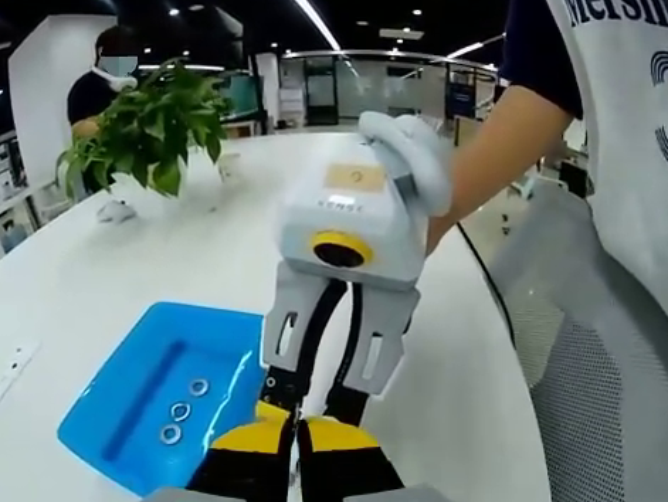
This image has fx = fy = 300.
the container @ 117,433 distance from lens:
17 cm
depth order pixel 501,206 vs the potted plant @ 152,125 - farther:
Pixel 501,206
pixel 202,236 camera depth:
50 cm
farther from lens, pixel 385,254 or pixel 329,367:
Pixel 329,367
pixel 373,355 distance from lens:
16 cm
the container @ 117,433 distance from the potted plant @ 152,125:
47 cm
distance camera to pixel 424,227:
15 cm
